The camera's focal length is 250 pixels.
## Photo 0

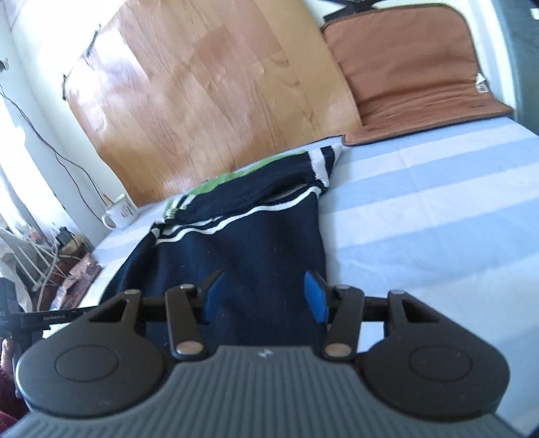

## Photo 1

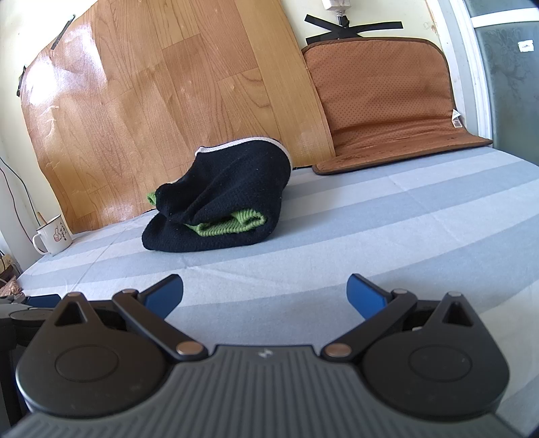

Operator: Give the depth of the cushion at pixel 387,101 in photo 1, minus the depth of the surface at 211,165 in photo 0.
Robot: -18.8 cm
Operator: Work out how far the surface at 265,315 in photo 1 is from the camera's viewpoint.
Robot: about 15.5 cm
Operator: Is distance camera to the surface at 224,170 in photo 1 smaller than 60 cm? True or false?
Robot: true
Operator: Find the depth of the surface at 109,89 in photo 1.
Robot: about 43.2 cm
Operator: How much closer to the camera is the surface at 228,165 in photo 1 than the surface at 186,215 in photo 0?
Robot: 8.2 cm
